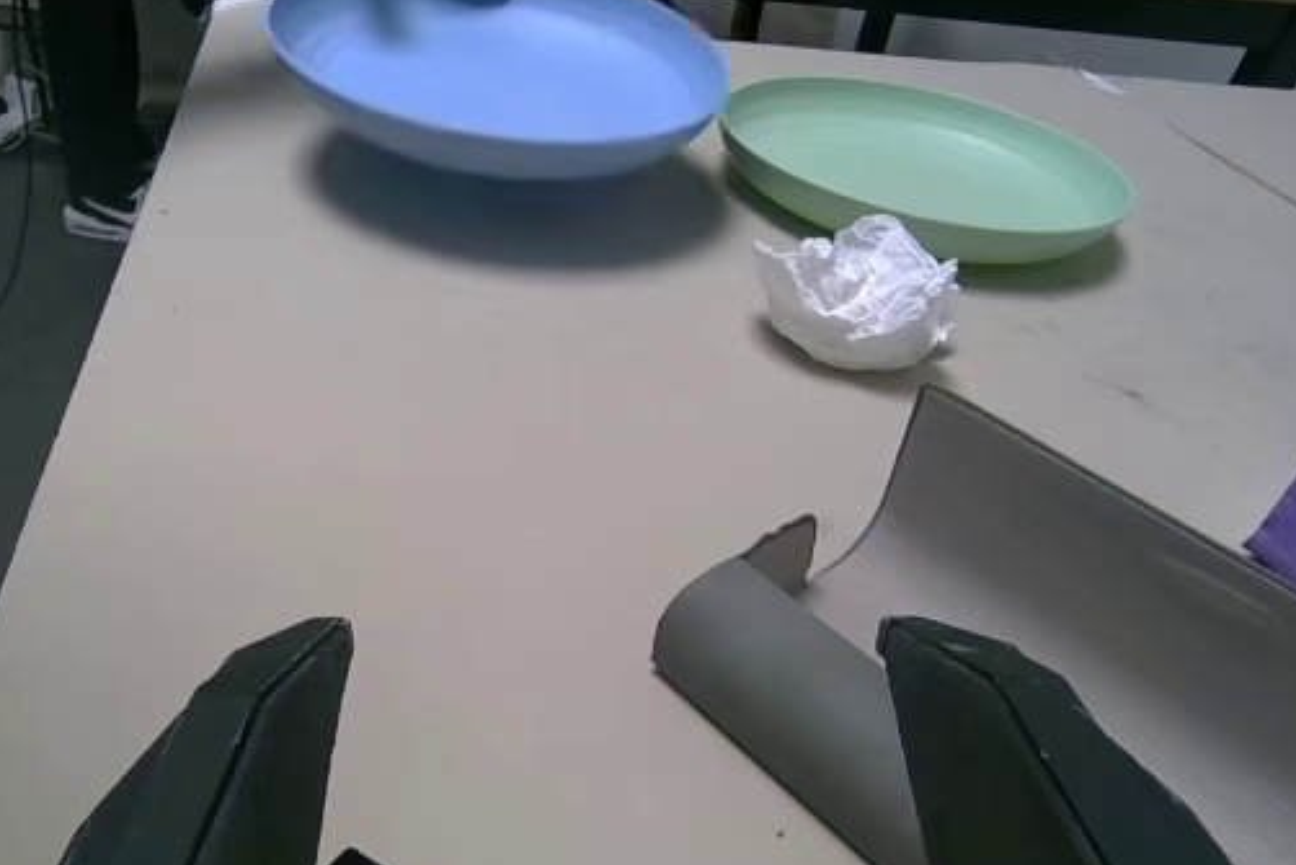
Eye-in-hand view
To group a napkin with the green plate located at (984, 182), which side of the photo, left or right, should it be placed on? right
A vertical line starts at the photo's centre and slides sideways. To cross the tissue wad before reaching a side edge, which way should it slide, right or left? right
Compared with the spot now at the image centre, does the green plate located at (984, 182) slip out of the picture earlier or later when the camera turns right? later
